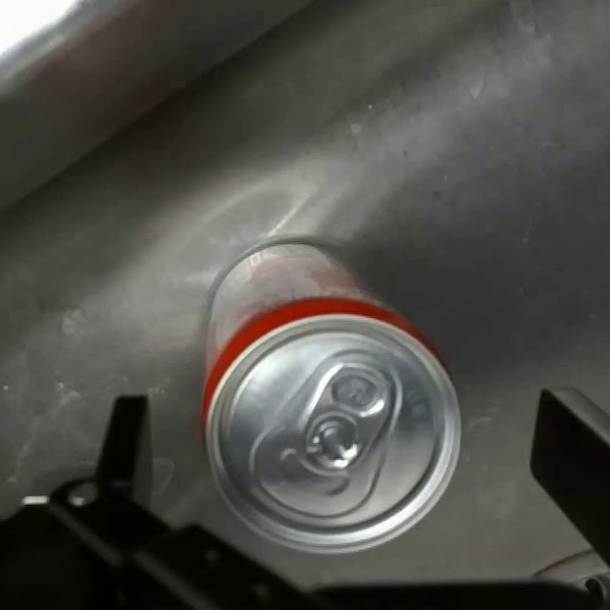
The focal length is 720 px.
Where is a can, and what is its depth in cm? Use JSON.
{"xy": [330, 406], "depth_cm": 16.1}
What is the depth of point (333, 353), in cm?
15.7
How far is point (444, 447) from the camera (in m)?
0.163
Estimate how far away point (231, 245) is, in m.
0.250
